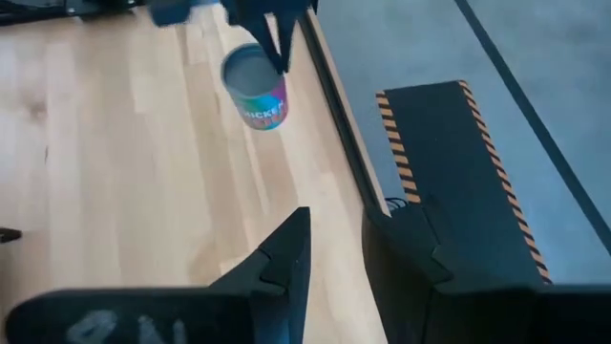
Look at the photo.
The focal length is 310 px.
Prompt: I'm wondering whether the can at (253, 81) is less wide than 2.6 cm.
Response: no

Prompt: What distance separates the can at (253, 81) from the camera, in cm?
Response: 31.9 cm

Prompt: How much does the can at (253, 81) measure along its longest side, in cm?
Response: 9.5 cm

